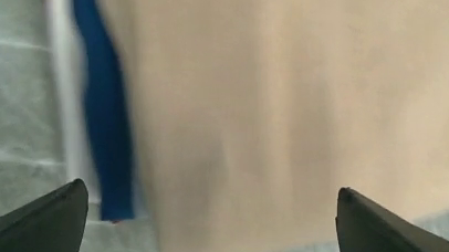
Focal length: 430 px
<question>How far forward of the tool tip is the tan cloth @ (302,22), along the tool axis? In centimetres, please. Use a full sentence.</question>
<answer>To be level with the tan cloth @ (302,22), the gripper must still advance 11.1 cm.</answer>
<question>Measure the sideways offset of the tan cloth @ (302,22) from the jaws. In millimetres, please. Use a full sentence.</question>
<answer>Centering the tool tip on the tan cloth @ (302,22) calls for a sideways translation of 43 mm right.</answer>
